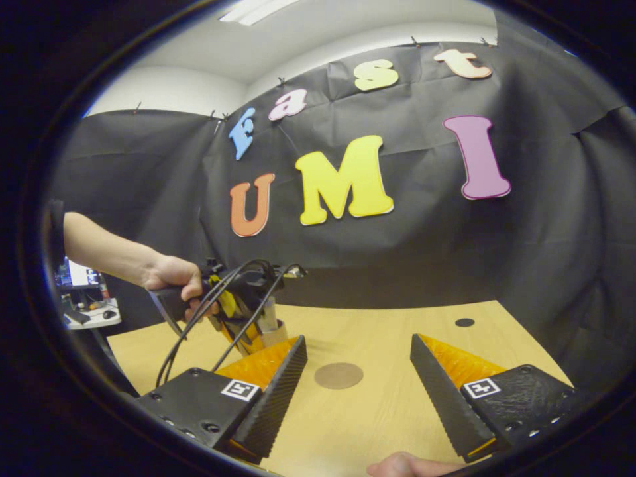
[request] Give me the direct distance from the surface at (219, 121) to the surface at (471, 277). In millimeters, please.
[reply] Around 1929 millimeters, point to point.
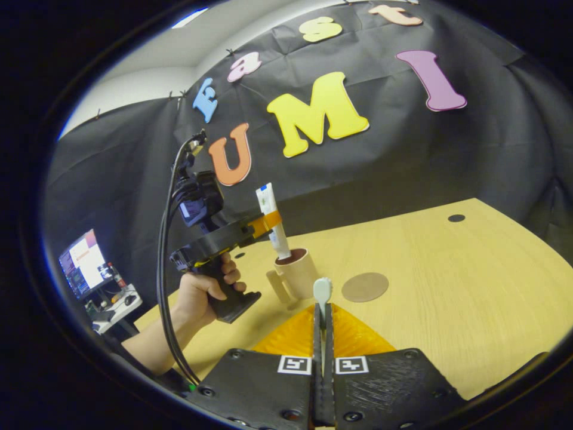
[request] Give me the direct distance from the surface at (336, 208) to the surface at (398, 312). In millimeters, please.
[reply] Around 501 millimeters, point to point.
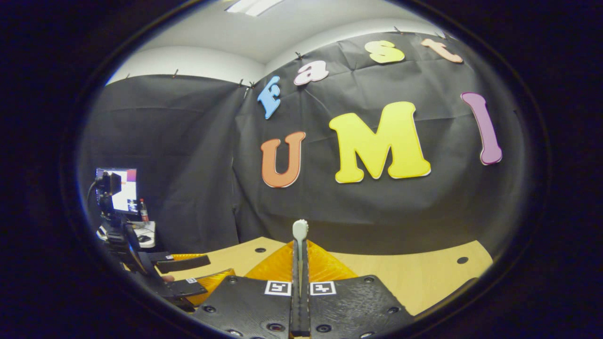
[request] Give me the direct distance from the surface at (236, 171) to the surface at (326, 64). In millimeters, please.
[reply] Around 1015 millimeters, point to point.
